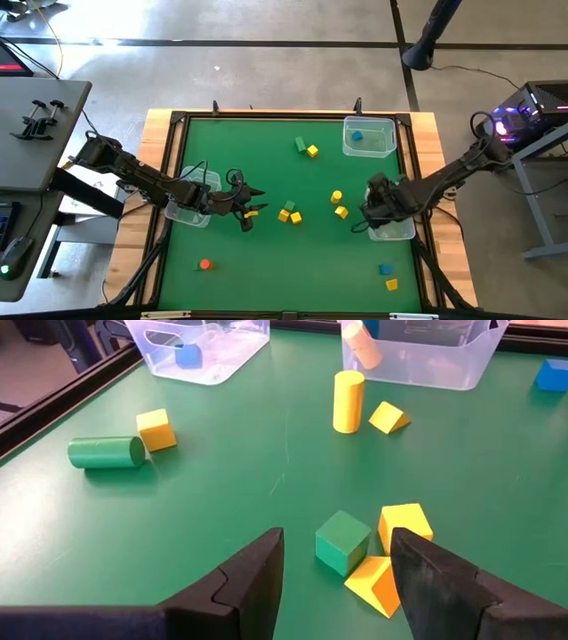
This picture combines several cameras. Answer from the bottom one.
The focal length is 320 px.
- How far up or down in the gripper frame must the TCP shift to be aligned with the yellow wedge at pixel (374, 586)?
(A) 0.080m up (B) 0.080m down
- (B)
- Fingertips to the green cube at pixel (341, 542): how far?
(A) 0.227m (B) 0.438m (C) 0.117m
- (C)
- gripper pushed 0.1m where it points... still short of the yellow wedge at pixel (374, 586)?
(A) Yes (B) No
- (B)
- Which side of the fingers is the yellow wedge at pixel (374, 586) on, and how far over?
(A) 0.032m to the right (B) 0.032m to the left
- (A)
